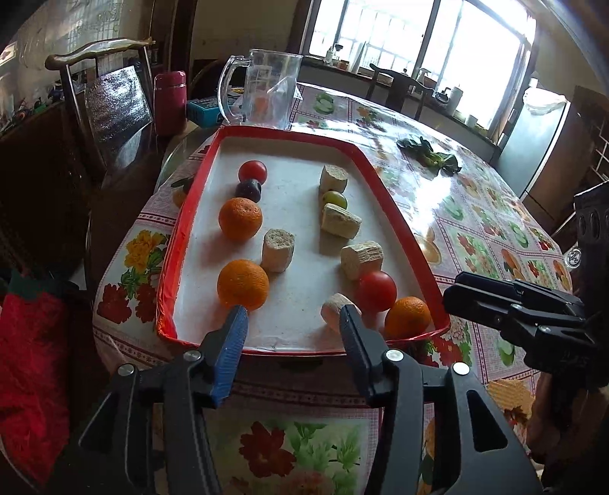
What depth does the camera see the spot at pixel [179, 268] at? 15.7 centimetres.
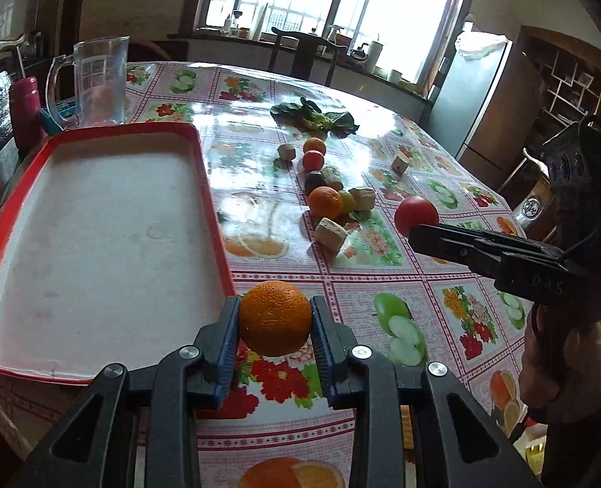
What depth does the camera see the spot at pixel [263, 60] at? 130.9 centimetres.
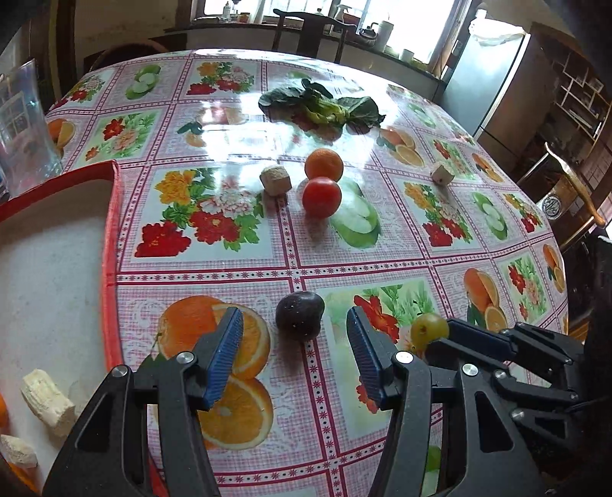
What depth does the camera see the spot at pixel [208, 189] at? 18.1 centimetres.
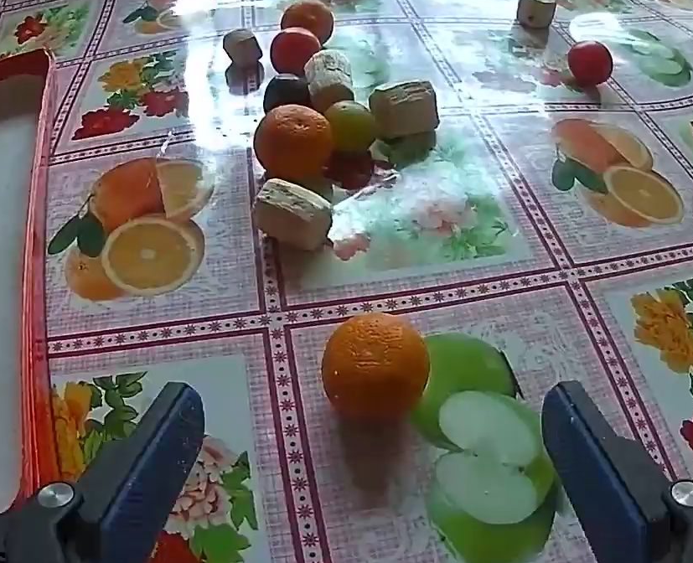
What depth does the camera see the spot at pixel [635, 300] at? 20.2 centimetres.
